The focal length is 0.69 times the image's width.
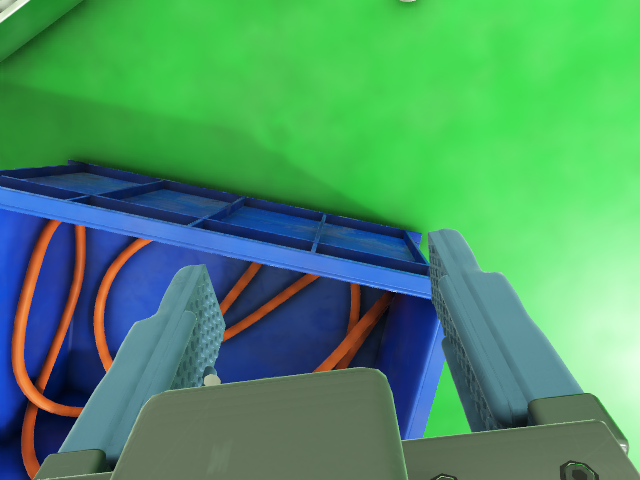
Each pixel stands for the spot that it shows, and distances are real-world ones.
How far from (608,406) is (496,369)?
25.24 inches

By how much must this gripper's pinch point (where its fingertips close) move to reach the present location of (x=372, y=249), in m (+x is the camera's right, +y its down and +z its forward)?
(0.054, -0.005, 0.300)

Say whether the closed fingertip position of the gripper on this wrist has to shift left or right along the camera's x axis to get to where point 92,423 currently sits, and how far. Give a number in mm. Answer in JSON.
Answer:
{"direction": "left", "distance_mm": 49}

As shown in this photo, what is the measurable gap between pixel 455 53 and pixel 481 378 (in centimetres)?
50.1

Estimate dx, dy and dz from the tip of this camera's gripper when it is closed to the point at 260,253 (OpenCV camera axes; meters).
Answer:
(-0.047, -0.004, 0.191)

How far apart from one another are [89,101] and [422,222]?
0.439m

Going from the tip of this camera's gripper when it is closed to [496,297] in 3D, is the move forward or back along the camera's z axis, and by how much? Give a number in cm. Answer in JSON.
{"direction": "back", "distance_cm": 4.7}

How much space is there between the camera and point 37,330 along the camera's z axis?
537mm

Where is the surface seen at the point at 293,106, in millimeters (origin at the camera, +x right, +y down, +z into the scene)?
(-32, -161, 536)

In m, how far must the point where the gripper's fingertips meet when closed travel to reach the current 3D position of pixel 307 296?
0.426

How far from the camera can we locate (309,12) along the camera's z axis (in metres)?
0.512

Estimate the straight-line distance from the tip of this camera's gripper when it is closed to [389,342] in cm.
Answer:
39.1

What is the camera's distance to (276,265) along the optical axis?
34.9 cm

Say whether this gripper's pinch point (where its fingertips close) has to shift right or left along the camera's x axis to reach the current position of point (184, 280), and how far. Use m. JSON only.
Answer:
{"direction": "left", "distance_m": 0.044}

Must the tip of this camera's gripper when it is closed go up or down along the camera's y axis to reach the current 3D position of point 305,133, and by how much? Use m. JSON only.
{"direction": "up", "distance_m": 0.144}

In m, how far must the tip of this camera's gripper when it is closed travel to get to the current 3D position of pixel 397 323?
0.363

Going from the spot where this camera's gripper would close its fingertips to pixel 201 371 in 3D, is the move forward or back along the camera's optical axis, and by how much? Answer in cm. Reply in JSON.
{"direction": "back", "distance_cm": 2.1}

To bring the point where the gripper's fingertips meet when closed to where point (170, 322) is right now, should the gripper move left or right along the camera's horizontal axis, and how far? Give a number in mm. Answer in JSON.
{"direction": "left", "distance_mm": 43}

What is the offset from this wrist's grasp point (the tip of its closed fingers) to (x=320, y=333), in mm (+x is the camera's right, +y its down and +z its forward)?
(0, 109, 432)

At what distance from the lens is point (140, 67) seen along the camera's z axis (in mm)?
537
